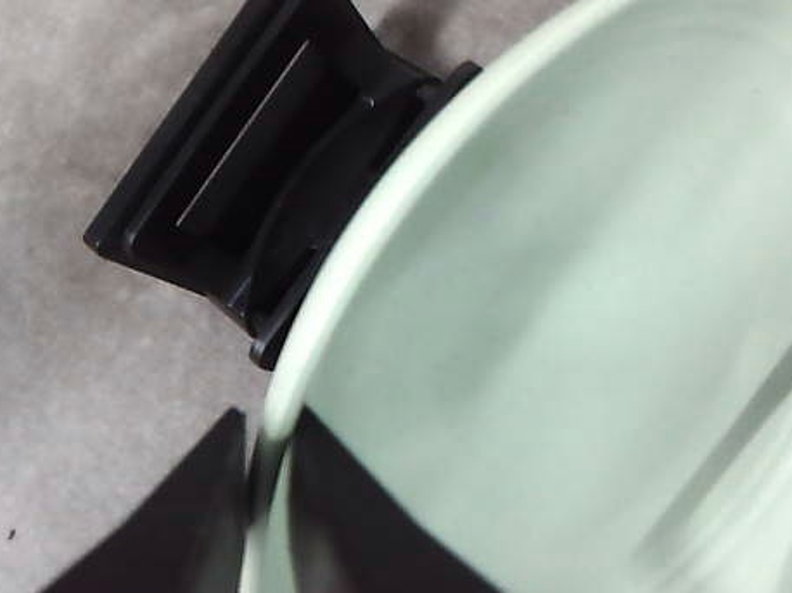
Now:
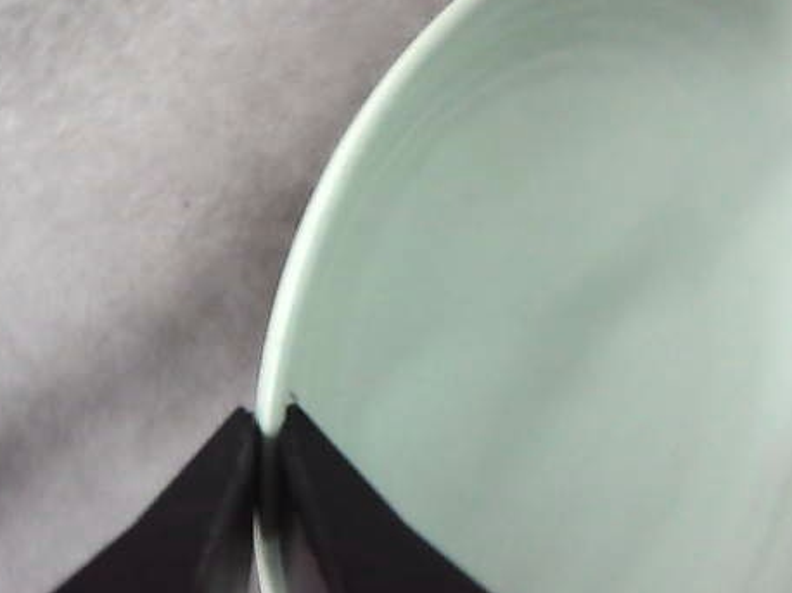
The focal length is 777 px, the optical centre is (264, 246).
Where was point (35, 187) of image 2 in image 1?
out of view
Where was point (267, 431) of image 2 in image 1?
on the gripper
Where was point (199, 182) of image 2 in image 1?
out of view
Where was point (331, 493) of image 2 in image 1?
on the gripper
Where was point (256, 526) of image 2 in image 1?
on the gripper
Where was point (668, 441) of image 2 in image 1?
hidden
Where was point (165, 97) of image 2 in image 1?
out of view
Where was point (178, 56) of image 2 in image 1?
out of view
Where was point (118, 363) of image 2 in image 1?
out of view
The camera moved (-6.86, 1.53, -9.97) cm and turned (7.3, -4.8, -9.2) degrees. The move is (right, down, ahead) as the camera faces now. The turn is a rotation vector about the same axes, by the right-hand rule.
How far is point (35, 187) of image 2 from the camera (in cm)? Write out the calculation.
Match in image 1: out of view, so can't triangulate
Estimated depth ≈ 57.2 cm
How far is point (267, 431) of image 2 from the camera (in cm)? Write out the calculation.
Match in image 1: it moves with the camera, so can't triangulate
Estimated depth ≈ 11.2 cm
